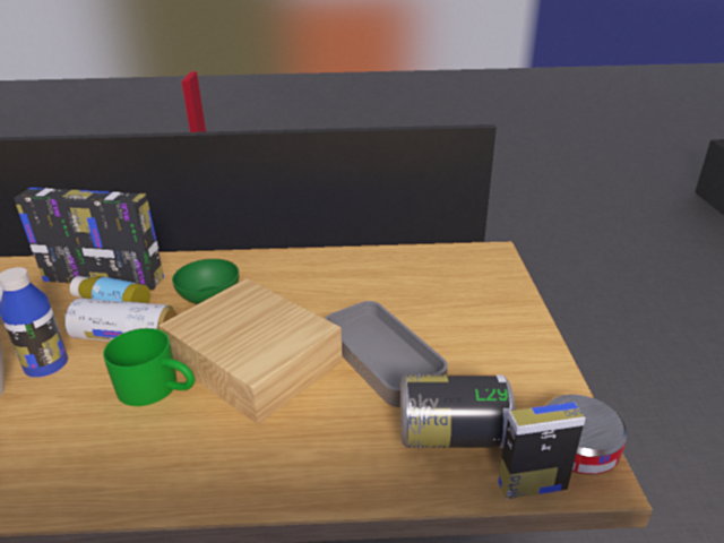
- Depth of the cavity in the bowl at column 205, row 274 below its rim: 0.04m
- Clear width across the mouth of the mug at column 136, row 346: 0.07m
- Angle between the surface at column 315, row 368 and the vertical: 0 deg
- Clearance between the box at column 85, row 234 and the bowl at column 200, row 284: 0.04m
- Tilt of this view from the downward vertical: 59 deg
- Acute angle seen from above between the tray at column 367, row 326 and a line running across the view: 58 deg
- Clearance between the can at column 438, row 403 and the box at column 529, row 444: 0.02m
